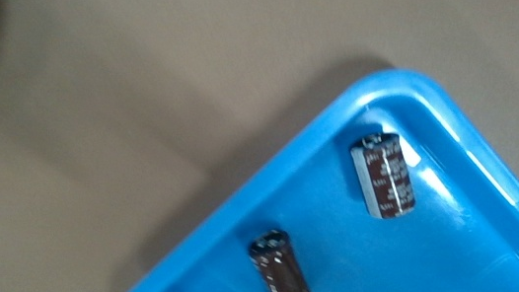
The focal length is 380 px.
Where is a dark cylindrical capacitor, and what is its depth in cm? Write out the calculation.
Pixel: (271, 254)
Edge pixels: (268, 286), (301, 271)
Apparent size = √((301 − 268)² + (286 − 271)²) = 36 px
Actual size ≈ 2.4 cm
Distance = focal length × actual size ÷ apparent size = 380 × 2.4 ÷ 36 = 25.3 cm
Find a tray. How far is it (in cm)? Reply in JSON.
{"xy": [447, 280], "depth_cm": 27.5}
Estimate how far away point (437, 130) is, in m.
0.219
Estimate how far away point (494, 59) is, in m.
0.229
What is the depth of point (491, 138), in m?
0.244
